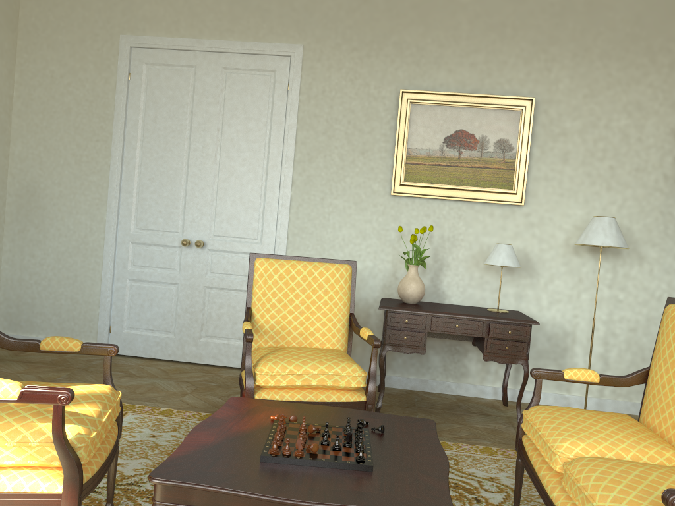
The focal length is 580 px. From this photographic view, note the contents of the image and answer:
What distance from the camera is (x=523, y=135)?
4748 millimetres

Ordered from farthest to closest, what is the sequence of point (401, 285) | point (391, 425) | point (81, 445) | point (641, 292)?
point (641, 292)
point (401, 285)
point (391, 425)
point (81, 445)

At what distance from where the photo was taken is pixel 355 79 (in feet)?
16.1

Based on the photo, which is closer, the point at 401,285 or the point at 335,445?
the point at 335,445

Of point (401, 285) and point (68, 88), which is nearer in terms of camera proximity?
point (401, 285)

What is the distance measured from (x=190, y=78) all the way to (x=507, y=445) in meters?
3.86

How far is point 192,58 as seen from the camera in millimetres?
5064

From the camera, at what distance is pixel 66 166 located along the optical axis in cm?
519

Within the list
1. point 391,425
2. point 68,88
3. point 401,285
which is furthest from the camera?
point 68,88

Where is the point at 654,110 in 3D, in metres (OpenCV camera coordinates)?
(2.54, -1.14, 4.68)

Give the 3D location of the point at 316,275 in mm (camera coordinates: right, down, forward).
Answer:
(-130, 134, 3534)

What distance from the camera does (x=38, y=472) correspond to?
1.82 m

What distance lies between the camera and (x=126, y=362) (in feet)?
16.4

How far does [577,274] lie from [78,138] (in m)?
4.43

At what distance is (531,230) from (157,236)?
10.5 feet

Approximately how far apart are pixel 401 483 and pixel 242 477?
0.48 m

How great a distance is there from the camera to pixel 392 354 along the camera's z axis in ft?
16.2

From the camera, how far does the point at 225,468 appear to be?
178cm

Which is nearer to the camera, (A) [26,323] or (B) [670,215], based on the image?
(B) [670,215]

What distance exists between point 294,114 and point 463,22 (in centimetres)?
158

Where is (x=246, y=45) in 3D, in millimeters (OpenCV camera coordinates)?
(-779, -1768, 4987)

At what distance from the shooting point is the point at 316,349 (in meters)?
3.29

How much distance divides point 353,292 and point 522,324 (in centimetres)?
129
